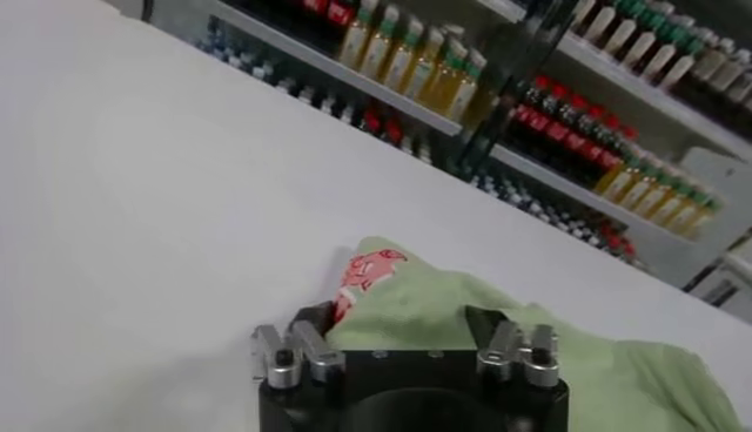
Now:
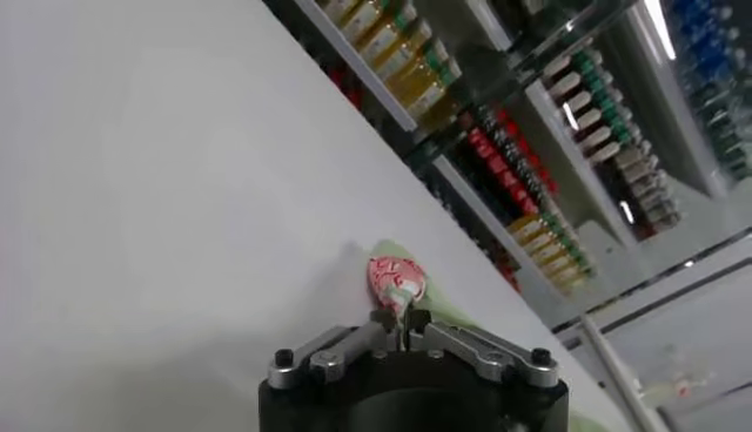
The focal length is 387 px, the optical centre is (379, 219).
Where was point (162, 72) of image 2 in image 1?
[205, 190]
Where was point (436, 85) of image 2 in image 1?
[465, 82]
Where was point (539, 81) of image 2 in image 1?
[571, 32]
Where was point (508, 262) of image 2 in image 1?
[611, 224]
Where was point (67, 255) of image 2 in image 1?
[168, 364]
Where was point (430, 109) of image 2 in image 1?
[468, 106]
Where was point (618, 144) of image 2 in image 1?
[690, 57]
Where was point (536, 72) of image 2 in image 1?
[562, 25]
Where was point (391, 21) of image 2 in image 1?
[402, 43]
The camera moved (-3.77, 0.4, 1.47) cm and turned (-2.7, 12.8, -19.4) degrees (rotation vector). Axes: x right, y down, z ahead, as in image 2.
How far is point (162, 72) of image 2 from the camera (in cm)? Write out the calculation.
Match in image 1: (205, 190)
Lens distortion: small
Without the rotation = (205, 190) rotated by (2.7, -12.8, 19.4) degrees = (114, 86)
Parallax in x = 114 - 162 = -48 px
Pixels from centre = 114 - 379 = -265 px
Depth = (focal length · move right - pixels from centre · move ahead) / parallax = (387 · (-3.77) - (-265) · 1.47) / (-48) = (-1458.99 - (-389.55)) / (-48) = -1069.44 / (-48) = 22.3 cm
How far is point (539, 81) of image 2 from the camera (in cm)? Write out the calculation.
Match in image 1: (571, 32)
Lens distortion: small
Without the rotation = (571, 32) rotated by (2.7, -12.8, 19.4) degrees = (525, 84)
Parallax in x = 525 - 539 = -14 px
Pixels from centre = 525 - 379 = 146 px
Depth = (focal length · move right - pixels from centre · move ahead) / parallax = (387 · (-3.77) - 146 · 1.47) / (-14) = (-1458.99 - 214.62) / (-14) = -1673.61 / (-14) = 119.5 cm
